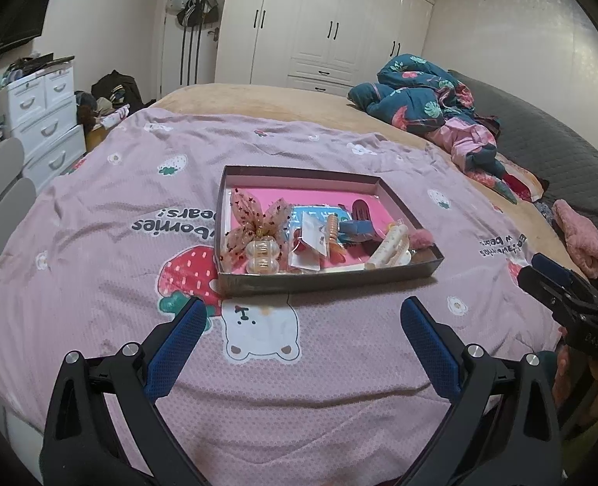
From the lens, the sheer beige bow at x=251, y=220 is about 29.3cm away.
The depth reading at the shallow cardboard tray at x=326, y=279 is 25.3cm.
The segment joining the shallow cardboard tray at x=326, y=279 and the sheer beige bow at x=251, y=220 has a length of 11.8cm.
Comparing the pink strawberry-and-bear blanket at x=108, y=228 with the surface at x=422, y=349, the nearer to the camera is the surface at x=422, y=349.
